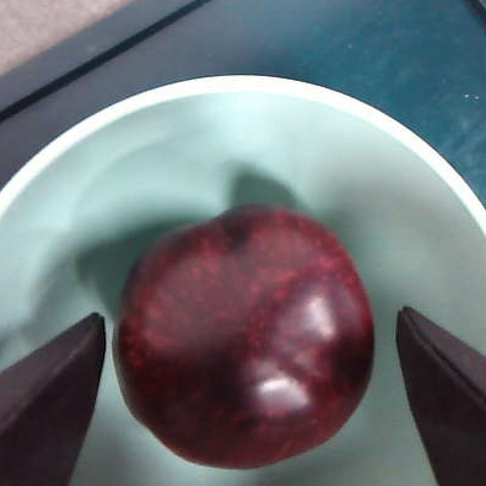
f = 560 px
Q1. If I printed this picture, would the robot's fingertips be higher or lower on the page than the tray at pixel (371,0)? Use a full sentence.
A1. In the picture, the robot's fingertips appear lower than the tray at pixel (371,0).

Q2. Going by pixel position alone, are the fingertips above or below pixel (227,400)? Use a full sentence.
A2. In the image, the fingertips are above pixel (227,400).

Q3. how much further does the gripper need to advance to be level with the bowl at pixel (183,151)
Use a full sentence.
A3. Only counting the approach direction, the bowl is forward of the fingertip plane by 35mm.

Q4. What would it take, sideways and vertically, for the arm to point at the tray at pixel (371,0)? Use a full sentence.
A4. The gripper is lined up with the tray once it moves 39mm right and 65mm up.

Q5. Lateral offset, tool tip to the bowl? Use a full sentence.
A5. Measured left/right from the fingertips, the bowl sits 19mm left.

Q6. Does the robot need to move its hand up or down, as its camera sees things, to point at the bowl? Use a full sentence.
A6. To point right at the bowl, the image-frame shift for the gripper is up.

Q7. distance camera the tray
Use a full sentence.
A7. The tray sits 192mm from the camera.

